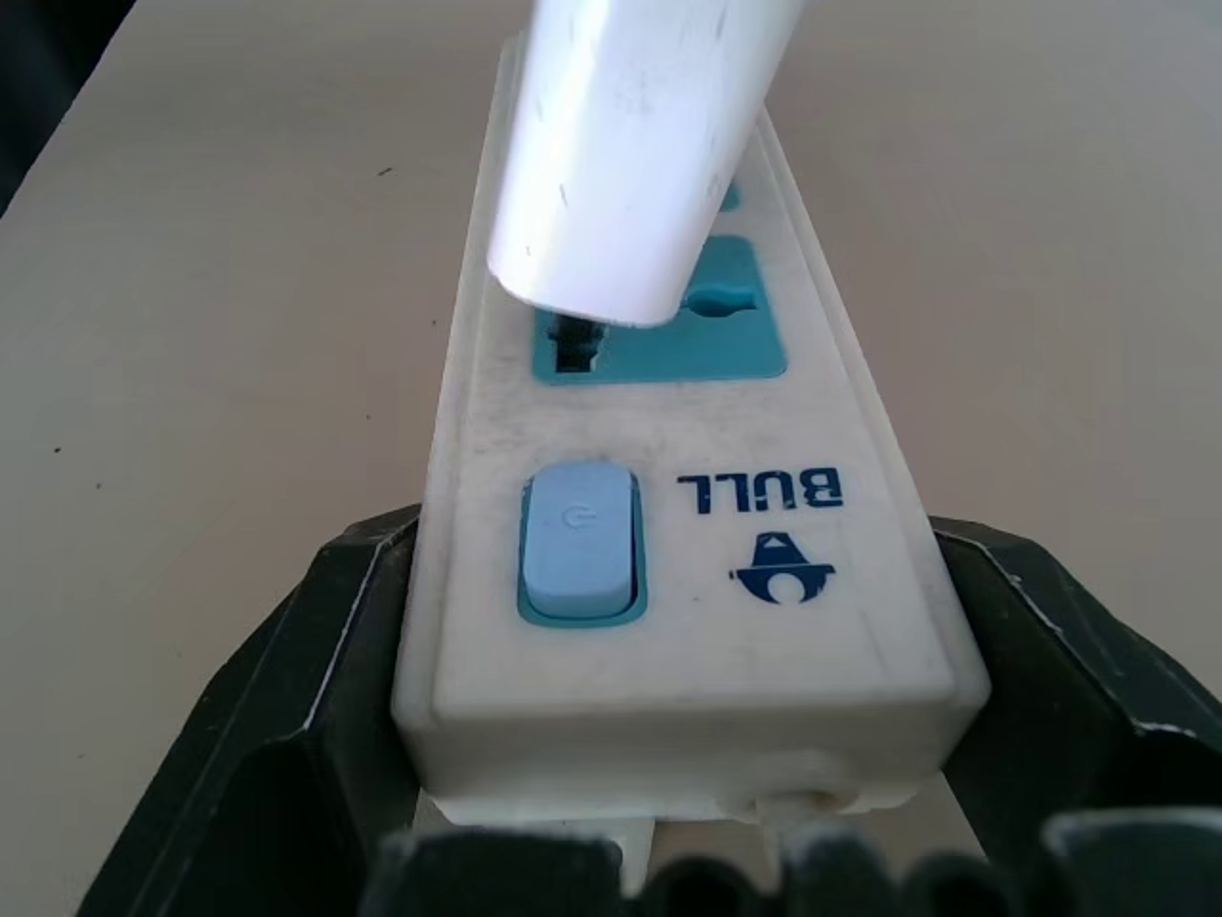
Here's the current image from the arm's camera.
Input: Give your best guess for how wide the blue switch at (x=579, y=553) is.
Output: I'd put it at 0.011 m.
